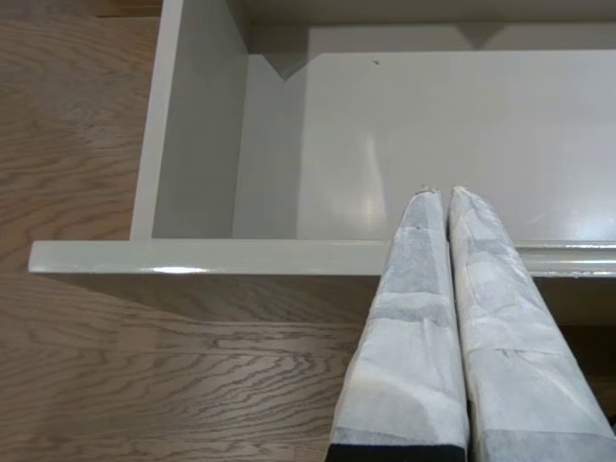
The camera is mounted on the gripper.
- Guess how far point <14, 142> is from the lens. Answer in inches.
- around 44.1 in
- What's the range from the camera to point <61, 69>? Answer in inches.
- around 45.4 in
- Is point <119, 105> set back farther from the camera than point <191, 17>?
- yes
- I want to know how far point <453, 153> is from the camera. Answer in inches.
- around 20.7 in
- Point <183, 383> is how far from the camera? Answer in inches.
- around 36.5 in
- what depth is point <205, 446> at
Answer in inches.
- around 35.1 in
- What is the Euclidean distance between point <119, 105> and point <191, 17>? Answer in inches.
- around 27.5 in
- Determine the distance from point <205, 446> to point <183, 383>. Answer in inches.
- around 4.1 in
